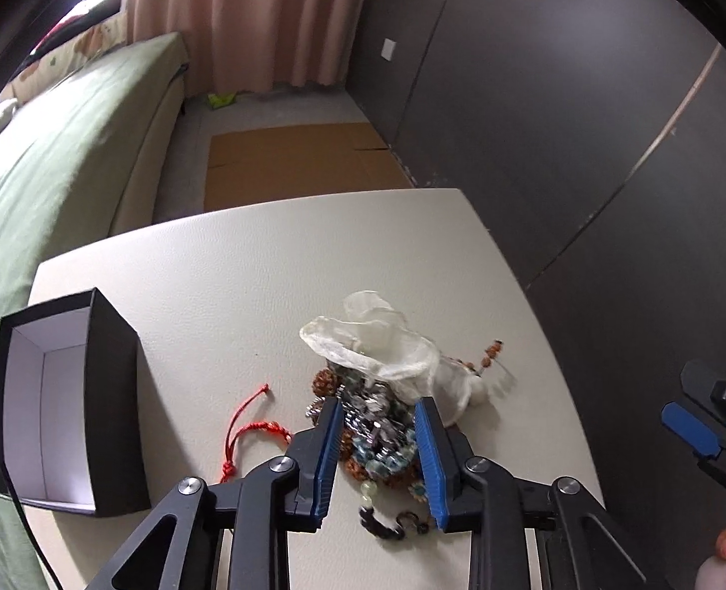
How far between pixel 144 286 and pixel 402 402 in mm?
195

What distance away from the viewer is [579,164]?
1.365 ft

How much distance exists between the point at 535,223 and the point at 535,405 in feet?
1.61

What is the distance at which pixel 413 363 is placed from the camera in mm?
138

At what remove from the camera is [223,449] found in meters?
0.14

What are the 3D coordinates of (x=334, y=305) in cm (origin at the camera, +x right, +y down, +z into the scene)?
(-1.9, 0.7, 20.3)

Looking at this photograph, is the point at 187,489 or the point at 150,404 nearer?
the point at 187,489

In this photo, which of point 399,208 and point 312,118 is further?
point 312,118

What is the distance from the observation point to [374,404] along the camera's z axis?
139 mm

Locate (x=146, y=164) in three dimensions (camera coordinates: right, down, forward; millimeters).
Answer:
(-538, -340, 581)

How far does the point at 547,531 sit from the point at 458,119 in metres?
0.86

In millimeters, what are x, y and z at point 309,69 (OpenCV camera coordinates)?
(-264, -1085, 1170)

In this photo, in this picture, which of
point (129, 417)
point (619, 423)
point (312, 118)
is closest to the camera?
point (129, 417)

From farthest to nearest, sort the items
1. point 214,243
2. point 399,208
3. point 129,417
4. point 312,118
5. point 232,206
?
point 312,118, point 232,206, point 399,208, point 214,243, point 129,417

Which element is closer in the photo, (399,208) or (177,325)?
(177,325)

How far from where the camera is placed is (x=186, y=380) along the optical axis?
0.16 metres

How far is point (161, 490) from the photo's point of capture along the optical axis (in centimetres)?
12.1

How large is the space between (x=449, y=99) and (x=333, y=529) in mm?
916

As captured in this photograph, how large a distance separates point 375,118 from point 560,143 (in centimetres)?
88.3

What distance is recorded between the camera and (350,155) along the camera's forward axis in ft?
3.37

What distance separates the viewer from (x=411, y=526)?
135 mm

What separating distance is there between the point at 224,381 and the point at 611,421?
629 mm

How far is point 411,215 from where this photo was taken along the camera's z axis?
26.0cm
